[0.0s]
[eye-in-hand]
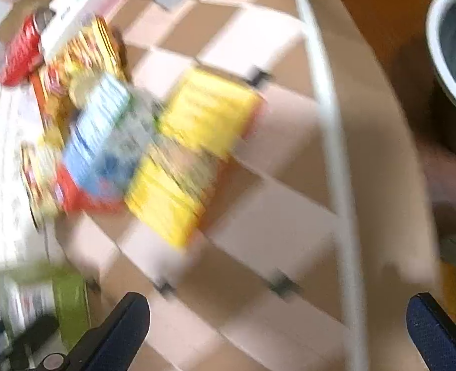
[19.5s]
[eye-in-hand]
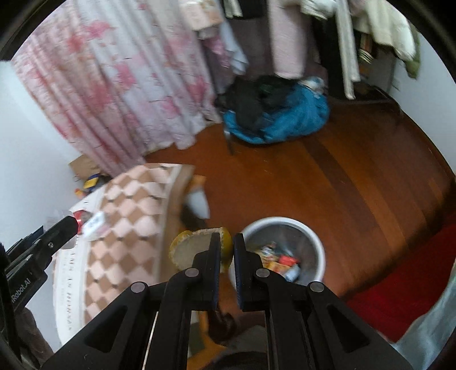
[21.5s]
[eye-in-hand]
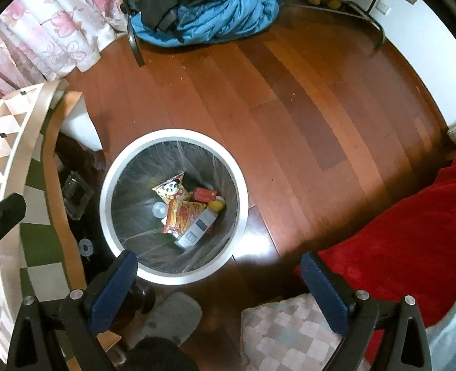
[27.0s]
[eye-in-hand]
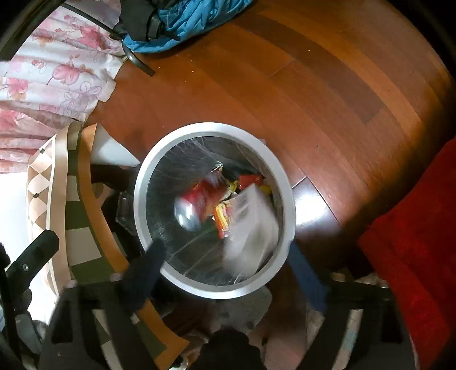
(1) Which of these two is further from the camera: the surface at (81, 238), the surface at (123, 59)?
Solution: Looking at the surface at (81, 238) and the surface at (123, 59), the one further back is the surface at (123, 59).
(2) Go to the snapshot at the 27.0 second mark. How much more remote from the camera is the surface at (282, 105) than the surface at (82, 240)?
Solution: The distance from the camera to the surface at (282, 105) minus the distance to the surface at (82, 240) comes out to 7 inches.
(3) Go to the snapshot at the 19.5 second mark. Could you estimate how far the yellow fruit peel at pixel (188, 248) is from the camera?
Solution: The yellow fruit peel at pixel (188, 248) sits 5 inches from the camera.
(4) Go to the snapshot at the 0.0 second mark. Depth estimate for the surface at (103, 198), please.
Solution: The distance from the camera to the surface at (103, 198) is 8 inches.
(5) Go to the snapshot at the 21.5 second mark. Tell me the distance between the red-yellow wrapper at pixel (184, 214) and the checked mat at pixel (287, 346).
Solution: The Euclidean distance from the red-yellow wrapper at pixel (184, 214) to the checked mat at pixel (287, 346) measures 14 inches.
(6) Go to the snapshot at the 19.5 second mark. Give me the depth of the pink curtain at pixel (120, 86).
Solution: The distance between the lens and the pink curtain at pixel (120, 86) is 28 inches.
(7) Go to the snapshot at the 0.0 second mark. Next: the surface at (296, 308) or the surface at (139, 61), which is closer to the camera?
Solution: The nearer to the camera, of the surface at (296, 308) and the surface at (139, 61), is the surface at (296, 308).
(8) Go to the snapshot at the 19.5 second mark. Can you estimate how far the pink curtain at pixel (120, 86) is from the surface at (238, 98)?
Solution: The pink curtain at pixel (120, 86) lies at a distance from the surface at (238, 98) of about 27 inches.
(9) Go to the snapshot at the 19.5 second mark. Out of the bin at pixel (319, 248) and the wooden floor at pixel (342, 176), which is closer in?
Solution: The nearer to the camera, of the bin at pixel (319, 248) and the wooden floor at pixel (342, 176), is the bin.
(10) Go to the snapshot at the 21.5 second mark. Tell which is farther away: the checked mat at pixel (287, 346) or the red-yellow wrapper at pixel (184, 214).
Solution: Ranking the checked mat at pixel (287, 346) and the red-yellow wrapper at pixel (184, 214) by depth, the farther comes out as the red-yellow wrapper.
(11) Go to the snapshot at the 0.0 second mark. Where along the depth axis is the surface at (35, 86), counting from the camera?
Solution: From where the picture was taken, the surface at (35, 86) is about 10 inches away.
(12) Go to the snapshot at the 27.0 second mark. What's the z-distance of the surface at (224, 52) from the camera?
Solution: The range from the camera to the surface at (224, 52) is 19 inches.
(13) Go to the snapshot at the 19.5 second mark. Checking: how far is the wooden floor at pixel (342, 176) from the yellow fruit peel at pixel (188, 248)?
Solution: The wooden floor at pixel (342, 176) and the yellow fruit peel at pixel (188, 248) are 35 inches apart.
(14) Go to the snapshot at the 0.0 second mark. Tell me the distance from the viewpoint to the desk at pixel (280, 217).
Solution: The range from the camera to the desk at pixel (280, 217) is 6 inches.
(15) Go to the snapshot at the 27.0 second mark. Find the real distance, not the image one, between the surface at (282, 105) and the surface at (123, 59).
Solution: The distance from the surface at (282, 105) to the surface at (123, 59) is 39 inches.
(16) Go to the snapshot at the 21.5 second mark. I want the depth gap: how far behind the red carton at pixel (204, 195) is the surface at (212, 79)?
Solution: Taking the red carton at pixel (204, 195) as the reference, the surface at (212, 79) is farther away by 7 inches.
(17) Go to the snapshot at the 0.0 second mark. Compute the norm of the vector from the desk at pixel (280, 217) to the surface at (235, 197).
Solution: The segment joining the desk at pixel (280, 217) and the surface at (235, 197) has a length of 1 inch.
